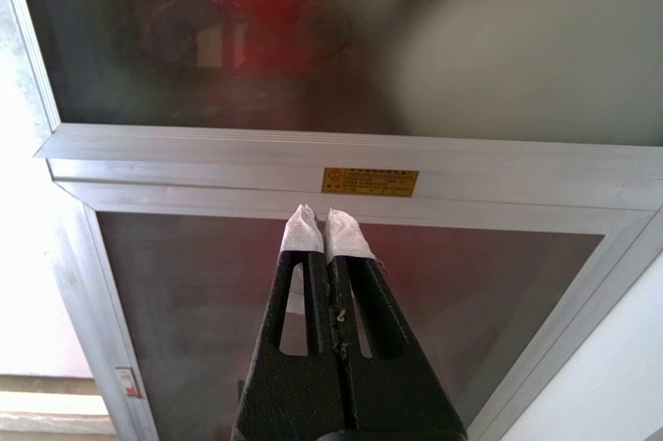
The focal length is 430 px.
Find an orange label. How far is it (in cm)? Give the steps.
Pixel: (370, 181)
Edge pixels: (322, 180), (415, 184)
Size in pixels = √((415 − 322)² + (184 − 180)²) = 93 px
True size ≈ 8.6 cm
Depth = focal length × true size ÷ size in pixels = 430 × 8.6 ÷ 93 = 39.8 cm
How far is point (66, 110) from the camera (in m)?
0.36
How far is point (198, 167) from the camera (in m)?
0.39
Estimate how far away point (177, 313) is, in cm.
52.6
